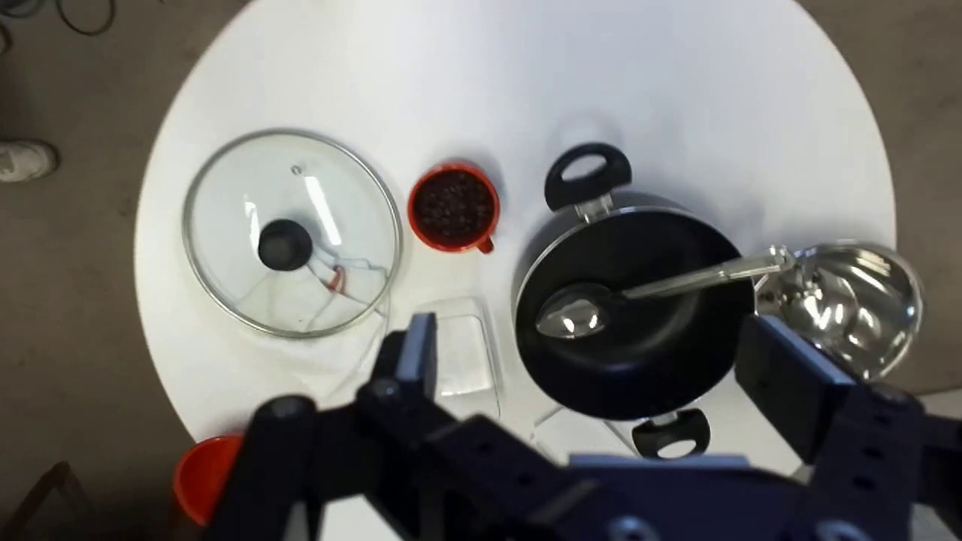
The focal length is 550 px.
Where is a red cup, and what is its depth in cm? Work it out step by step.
Pixel: (479, 241)
Opposite edges: (407, 205), (499, 207)
Size in the image = √((499 - 407)² + (207 - 205)²) = 92 px
Real size ≈ 9.5 cm
Distance = focal length × real size / size in the image = 550 × 9.5 / 92 = 56.8 cm
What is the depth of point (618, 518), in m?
0.074
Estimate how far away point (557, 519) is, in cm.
7.5
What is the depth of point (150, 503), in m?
1.909
